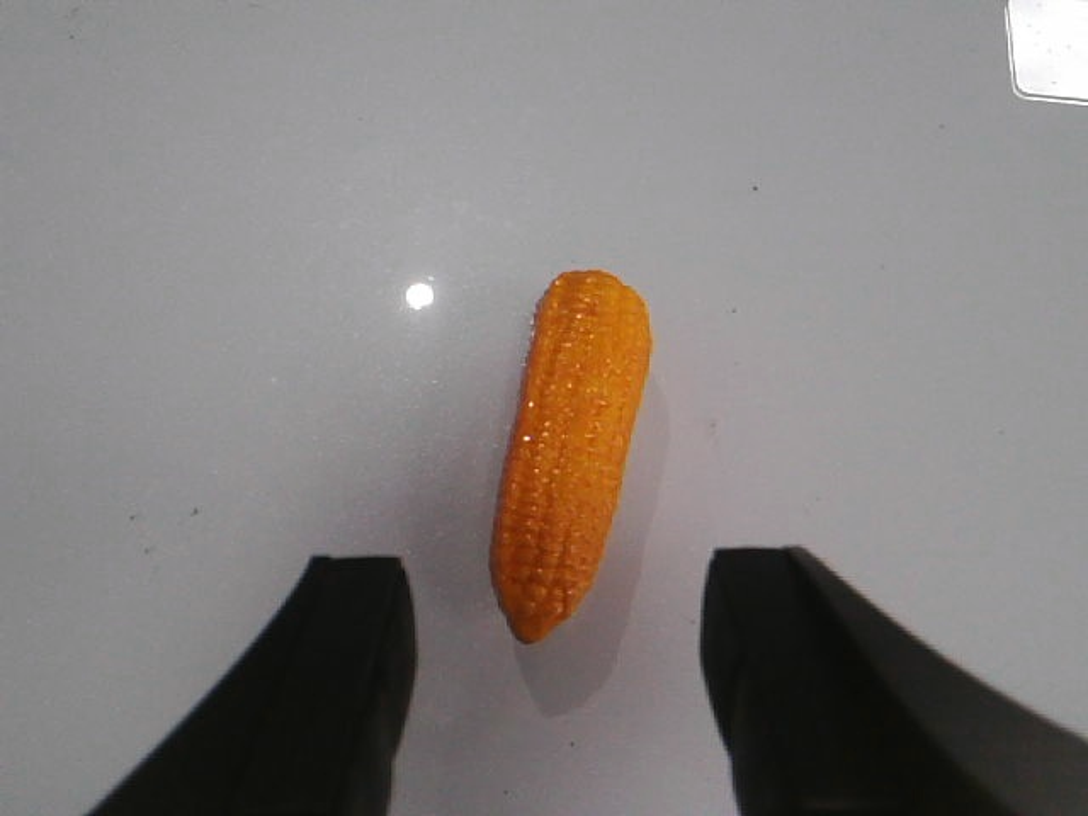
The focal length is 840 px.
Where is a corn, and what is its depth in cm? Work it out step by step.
Location: (587, 366)
Endpoints: (530, 641), (605, 273)
Size in the image = √((605 − 530)² + (641 − 273)²) = 376 px
Real size ≈ 13.3 cm
Distance from the camera = focal length × real size ÷ size in the image = 840 × 13.3 ÷ 376 = 29.7 cm
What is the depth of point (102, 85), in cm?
41.4
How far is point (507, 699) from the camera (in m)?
0.29
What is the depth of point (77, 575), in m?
0.31
